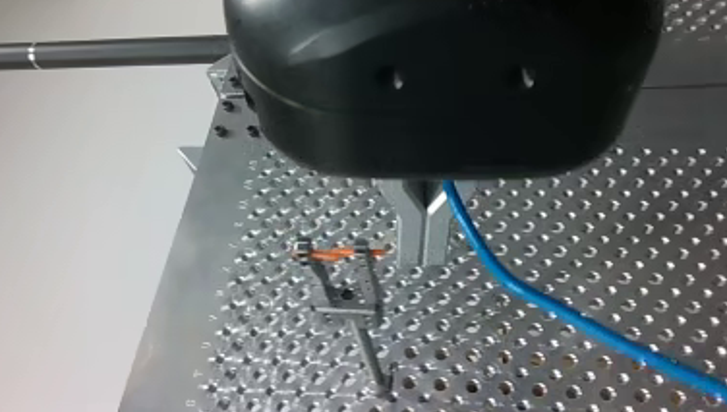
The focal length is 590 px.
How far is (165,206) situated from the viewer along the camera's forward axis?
4.679ft

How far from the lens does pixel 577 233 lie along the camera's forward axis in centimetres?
41.5

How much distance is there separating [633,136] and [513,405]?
23.6cm

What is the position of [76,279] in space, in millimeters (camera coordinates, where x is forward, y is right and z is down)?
(1339, -644, 165)

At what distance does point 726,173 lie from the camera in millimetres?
426

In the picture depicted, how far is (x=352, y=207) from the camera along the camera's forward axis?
45.6 centimetres

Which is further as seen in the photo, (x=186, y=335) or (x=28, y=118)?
(x=28, y=118)

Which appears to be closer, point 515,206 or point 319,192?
point 515,206

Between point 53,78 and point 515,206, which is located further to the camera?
point 53,78

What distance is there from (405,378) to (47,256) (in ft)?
4.14

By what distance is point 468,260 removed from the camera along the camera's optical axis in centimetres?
41.5

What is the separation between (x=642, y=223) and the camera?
1.352 ft

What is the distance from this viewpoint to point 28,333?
1.27 meters

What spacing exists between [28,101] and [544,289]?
1.73 m

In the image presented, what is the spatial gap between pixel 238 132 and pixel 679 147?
35.9 centimetres

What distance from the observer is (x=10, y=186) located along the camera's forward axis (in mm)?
1523

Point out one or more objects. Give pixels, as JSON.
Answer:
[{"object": "blue cable", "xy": [544, 306]}, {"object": "orange-marked clip", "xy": [341, 254]}]

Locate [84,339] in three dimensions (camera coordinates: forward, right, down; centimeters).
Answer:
(125.1, -58.7, 28.1)
